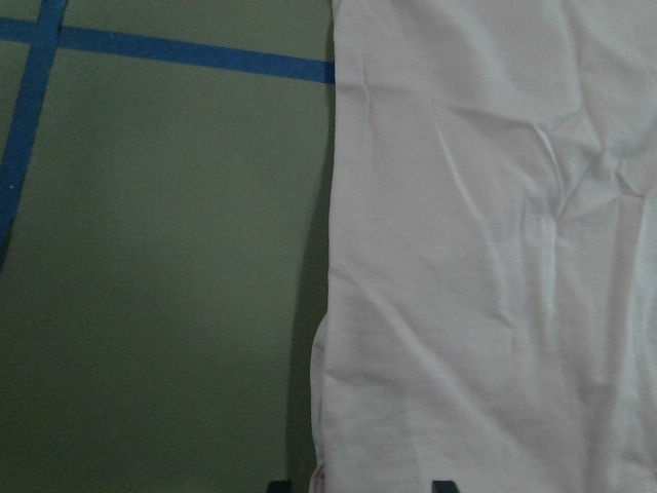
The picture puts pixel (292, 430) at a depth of 17.3 cm.
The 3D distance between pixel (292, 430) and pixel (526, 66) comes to 18.3 cm.
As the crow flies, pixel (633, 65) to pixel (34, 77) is 26.0 cm.
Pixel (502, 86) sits 20.9 cm from the camera.
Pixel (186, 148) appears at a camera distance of 19.1 cm.
